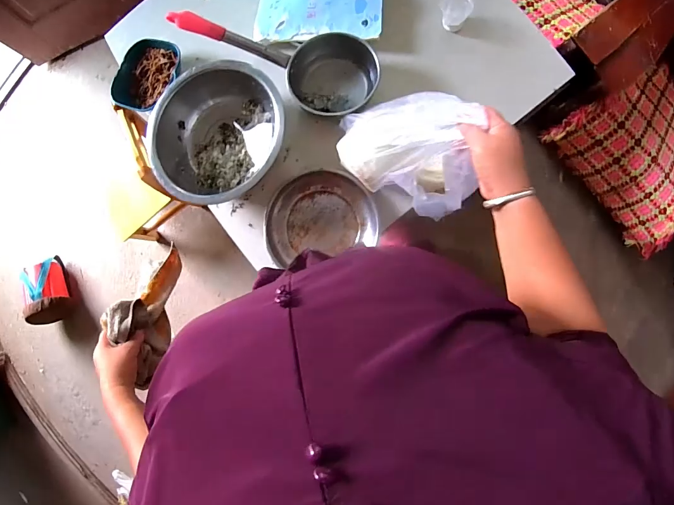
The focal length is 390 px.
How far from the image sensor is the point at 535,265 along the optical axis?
0.364 m

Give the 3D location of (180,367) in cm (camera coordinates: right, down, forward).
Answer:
(-11.5, 8.3, 25.8)

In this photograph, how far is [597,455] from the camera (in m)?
0.141

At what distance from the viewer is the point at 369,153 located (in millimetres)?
568

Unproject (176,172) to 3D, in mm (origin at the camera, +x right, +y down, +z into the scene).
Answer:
(-313, -147, 698)

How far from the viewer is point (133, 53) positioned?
65.9cm

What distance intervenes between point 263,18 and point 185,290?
1011 mm

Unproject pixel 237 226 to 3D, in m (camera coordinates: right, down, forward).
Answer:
(-0.189, -0.046, 0.718)

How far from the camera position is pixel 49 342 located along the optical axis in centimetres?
133.6

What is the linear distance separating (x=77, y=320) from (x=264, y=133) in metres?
1.255

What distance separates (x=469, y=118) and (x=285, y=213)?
39.8 cm

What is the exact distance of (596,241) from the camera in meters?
1.275

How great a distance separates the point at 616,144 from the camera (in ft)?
3.287

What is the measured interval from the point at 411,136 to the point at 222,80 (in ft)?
1.360

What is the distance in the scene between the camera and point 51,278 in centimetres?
117.4

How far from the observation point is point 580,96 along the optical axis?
3.226 ft
